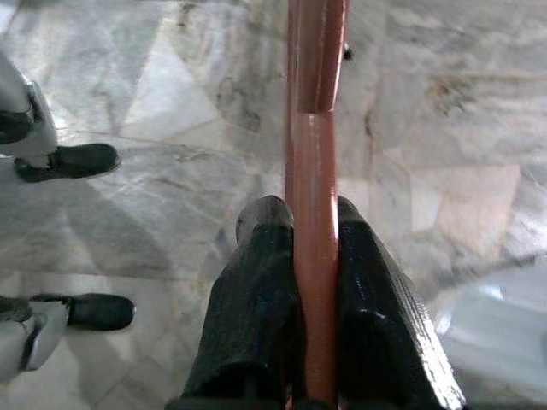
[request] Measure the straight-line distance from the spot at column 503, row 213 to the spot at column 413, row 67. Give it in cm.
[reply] roughly 47.9 cm
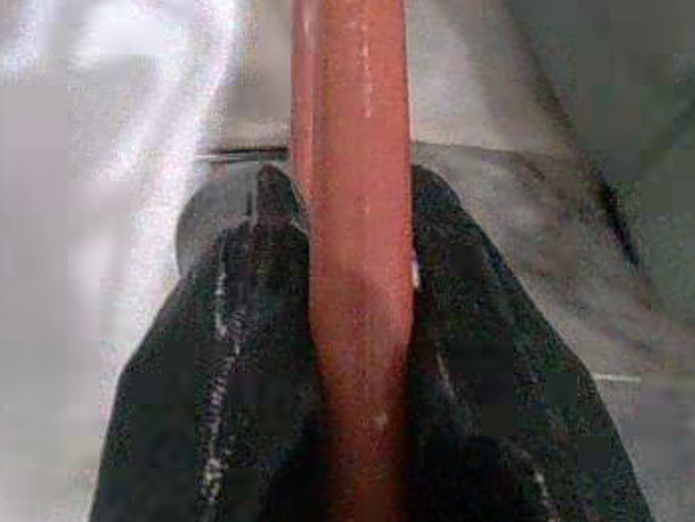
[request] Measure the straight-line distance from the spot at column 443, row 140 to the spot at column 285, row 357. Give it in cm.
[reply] roughly 92.4 cm
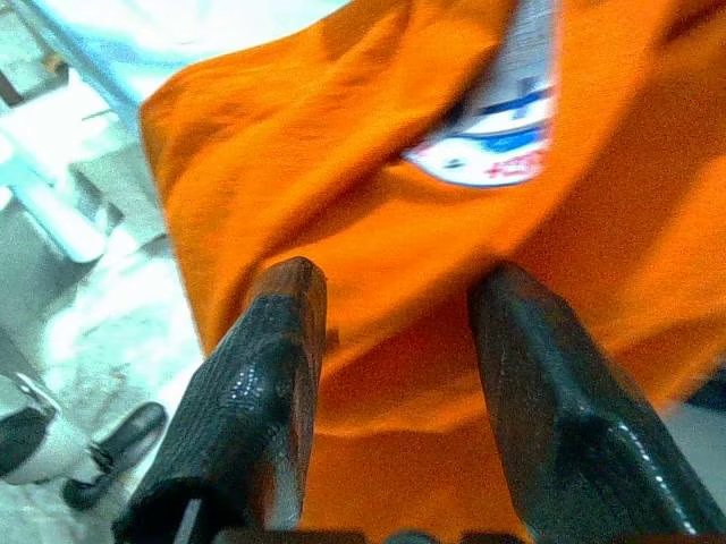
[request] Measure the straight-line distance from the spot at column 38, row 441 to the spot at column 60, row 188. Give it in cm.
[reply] roughly 71.7 cm
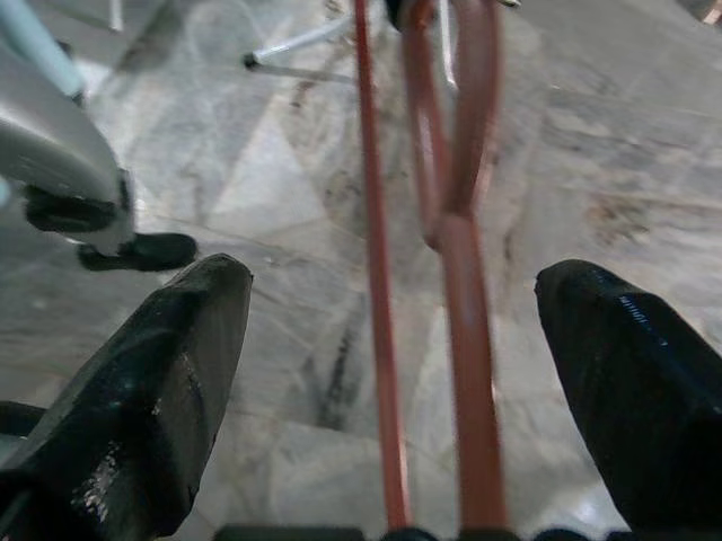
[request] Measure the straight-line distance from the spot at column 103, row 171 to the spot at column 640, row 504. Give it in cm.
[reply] roughly 49.9 cm
